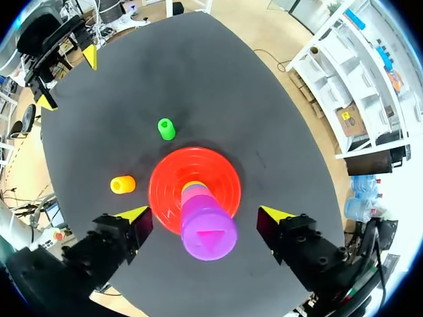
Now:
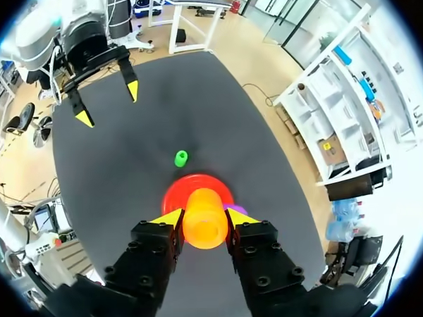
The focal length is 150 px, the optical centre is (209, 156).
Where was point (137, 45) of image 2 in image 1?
[133, 24]
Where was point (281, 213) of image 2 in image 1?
[299, 192]
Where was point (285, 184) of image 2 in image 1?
[304, 156]
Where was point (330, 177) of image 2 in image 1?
[349, 149]
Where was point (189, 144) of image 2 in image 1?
[178, 113]
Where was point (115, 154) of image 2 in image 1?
[99, 135]
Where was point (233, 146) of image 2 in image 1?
[236, 110]
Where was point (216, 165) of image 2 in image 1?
[214, 134]
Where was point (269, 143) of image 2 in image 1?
[282, 105]
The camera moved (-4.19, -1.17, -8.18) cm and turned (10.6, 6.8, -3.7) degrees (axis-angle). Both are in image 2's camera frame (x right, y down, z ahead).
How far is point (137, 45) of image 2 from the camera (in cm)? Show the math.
Match in image 1: (133, 24)
Lens distortion: too large to triangulate
Estimated depth ≈ 127.4 cm
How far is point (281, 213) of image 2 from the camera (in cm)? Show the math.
Match in image 1: (299, 192)
Lens distortion: too large to triangulate
Estimated depth ≈ 39.6 cm
